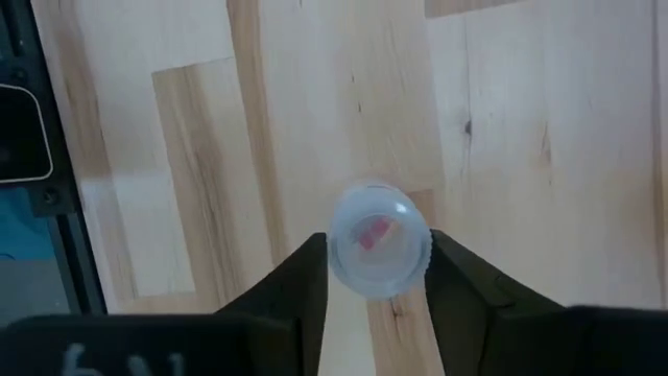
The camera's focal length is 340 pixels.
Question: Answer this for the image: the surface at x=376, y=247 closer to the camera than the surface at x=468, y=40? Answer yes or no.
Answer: Yes.

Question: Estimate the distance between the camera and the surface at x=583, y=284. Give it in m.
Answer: 0.151 metres.

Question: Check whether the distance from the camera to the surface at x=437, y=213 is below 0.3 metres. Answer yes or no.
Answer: Yes.

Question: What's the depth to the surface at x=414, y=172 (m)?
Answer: 0.151 metres.

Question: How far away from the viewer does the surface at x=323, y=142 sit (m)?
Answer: 0.154 metres.

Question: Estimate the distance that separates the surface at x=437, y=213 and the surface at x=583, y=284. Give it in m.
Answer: 0.072 metres.

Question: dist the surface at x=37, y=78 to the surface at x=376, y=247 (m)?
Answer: 0.179 metres.

